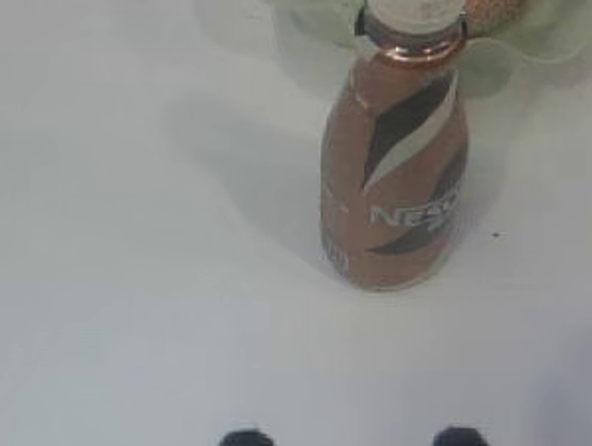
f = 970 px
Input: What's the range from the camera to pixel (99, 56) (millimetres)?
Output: 506 mm
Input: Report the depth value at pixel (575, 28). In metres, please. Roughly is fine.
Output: 0.46 m
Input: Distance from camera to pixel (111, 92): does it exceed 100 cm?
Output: no
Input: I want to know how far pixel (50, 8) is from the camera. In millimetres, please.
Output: 526 mm
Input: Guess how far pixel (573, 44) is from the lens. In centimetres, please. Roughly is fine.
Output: 44 cm
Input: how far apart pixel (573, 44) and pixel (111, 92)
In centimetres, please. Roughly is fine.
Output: 22 cm
